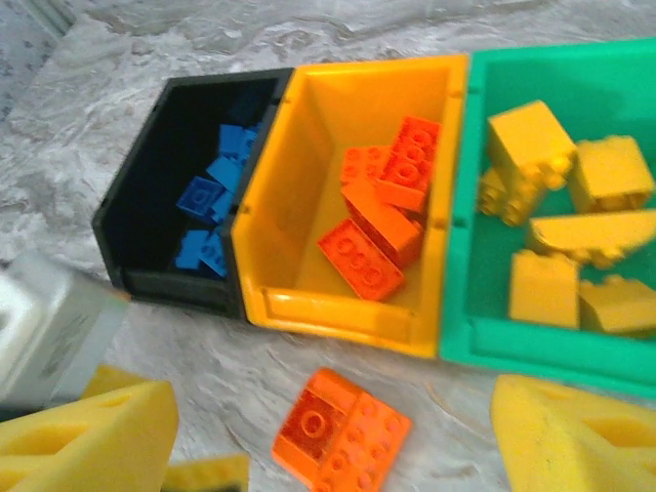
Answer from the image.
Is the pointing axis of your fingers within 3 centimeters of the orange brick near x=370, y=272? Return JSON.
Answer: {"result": false}
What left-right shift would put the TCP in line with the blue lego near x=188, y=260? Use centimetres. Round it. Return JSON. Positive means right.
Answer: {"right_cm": -11}
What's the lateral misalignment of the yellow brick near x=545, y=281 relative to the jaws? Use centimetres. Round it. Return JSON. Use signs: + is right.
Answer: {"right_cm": 12}
